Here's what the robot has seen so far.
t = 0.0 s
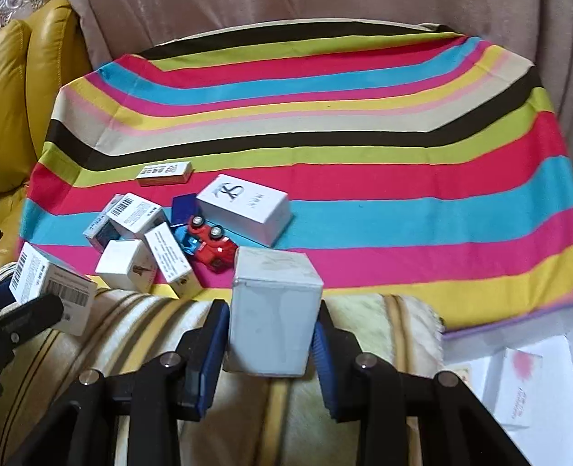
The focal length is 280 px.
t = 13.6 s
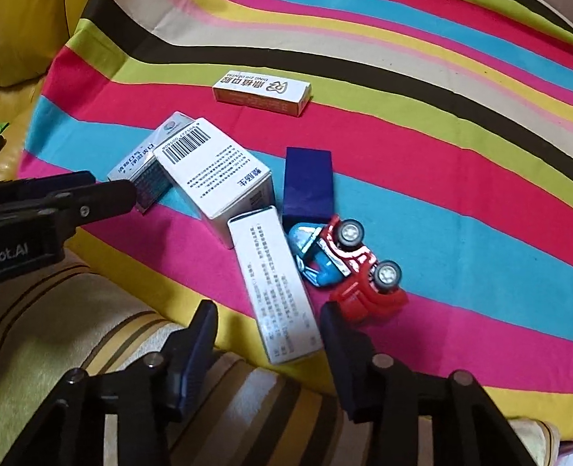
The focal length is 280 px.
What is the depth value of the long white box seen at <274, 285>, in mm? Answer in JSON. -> {"estimate_mm": 117}
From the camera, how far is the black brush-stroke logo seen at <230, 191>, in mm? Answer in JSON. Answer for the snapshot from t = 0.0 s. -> {"estimate_mm": 266}
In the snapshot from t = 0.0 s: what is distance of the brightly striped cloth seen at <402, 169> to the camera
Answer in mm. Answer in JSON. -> {"estimate_mm": 317}
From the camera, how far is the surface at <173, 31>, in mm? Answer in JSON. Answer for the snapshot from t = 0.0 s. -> {"estimate_mm": 522}
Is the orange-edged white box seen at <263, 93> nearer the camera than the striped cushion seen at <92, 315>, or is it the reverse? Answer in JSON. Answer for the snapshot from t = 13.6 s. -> {"estimate": "striped cushion"}
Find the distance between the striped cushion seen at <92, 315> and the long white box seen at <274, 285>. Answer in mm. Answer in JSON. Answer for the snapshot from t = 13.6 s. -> {"estimate_mm": 90}
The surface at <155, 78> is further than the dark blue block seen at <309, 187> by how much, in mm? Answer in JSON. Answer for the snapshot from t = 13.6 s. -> {"estimate_mm": 106}
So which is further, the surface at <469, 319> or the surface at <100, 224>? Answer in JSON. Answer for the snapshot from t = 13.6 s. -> {"estimate": "surface at <100, 224>"}
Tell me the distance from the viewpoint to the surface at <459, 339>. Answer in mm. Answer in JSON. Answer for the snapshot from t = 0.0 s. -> {"estimate_mm": 180}
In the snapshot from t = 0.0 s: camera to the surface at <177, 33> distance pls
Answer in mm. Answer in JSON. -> {"estimate_mm": 528}
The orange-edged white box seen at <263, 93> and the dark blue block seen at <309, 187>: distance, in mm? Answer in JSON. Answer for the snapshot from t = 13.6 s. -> {"estimate_mm": 104}
